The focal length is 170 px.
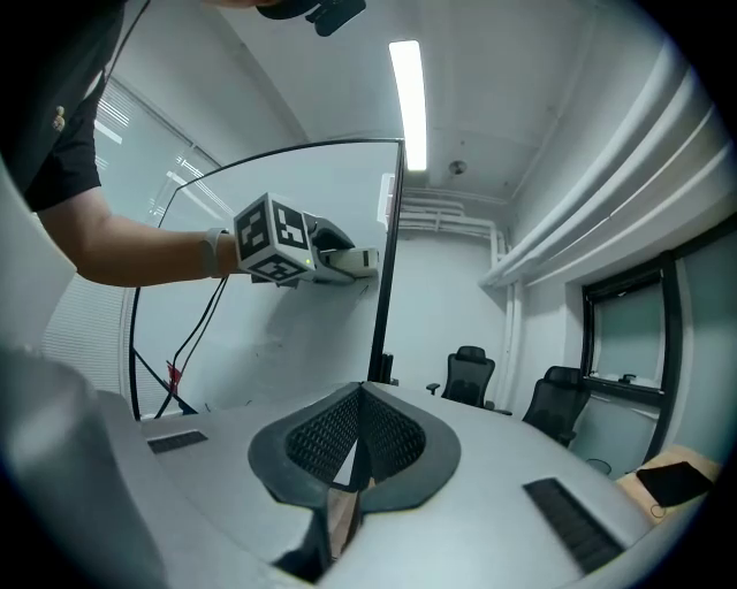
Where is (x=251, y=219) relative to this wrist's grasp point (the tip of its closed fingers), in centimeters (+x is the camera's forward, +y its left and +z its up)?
(5.3, 11.9, 13.6)

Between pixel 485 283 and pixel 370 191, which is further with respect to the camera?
pixel 485 283

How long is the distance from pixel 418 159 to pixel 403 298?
1.735 meters

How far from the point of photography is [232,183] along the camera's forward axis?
0.478m

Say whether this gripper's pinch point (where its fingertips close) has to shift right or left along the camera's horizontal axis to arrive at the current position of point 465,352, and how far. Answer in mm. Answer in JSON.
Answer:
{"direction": "right", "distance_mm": 1108}

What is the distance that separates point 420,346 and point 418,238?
162.4cm

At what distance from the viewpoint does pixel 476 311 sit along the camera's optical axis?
223.4 centimetres

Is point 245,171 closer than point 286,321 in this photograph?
No

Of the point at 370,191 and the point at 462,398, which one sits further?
the point at 462,398

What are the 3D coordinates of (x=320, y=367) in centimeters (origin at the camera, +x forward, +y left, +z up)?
(32.3, 9.2, -14.3)

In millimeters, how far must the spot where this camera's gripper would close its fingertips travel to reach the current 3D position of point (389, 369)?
212

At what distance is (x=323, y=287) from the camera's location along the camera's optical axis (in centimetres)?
35.3

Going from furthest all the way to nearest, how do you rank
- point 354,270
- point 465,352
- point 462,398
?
point 465,352 → point 462,398 → point 354,270

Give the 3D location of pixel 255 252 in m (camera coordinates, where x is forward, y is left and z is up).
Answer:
(0.160, 0.116, 0.044)

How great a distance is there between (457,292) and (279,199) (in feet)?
8.483

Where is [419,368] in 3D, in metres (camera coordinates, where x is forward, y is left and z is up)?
(2.256, -0.726, -1.024)

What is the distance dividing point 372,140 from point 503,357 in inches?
100.46

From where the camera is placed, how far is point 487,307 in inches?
86.58

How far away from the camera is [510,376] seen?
164.4 centimetres

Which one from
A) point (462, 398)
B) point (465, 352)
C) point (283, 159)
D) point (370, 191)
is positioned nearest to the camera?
point (370, 191)

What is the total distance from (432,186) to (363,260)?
8.766 ft

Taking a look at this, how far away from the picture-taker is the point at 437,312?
2354mm

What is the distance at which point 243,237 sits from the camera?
16.5cm

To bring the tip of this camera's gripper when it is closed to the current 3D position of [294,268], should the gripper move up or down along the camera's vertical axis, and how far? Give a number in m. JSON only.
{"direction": "up", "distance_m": 0.084}

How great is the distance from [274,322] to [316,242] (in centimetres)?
20.3

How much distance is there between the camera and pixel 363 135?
170.2 cm

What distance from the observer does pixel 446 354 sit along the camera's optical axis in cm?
222.1
